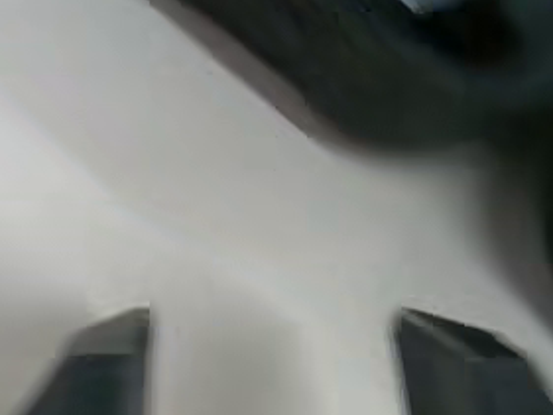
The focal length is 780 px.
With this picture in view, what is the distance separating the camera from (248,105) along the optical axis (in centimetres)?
14.5

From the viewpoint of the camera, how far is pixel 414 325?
112mm

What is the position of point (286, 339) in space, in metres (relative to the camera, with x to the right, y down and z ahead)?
(0.001, 0.021, 0.121)

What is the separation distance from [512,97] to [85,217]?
7.2cm

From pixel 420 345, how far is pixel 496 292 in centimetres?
4.6

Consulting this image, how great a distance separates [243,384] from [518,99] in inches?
2.60

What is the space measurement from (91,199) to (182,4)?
47 mm

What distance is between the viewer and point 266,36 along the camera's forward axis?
0.142 metres

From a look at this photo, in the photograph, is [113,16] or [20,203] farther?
[113,16]

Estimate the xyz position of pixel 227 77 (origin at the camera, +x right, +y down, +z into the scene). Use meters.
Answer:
(-0.009, -0.024, 0.146)

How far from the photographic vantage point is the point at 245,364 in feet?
0.374

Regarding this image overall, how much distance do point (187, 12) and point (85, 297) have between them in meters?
0.063

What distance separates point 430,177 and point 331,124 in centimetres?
2.2

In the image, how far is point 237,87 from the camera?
0.146 metres

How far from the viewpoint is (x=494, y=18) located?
13.9 centimetres

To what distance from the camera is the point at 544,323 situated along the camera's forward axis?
14.8 cm

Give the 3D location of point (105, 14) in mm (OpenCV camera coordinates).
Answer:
(-31, -35, 142)

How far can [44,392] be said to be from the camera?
0.078 m

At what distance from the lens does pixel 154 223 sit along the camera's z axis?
0.125 m
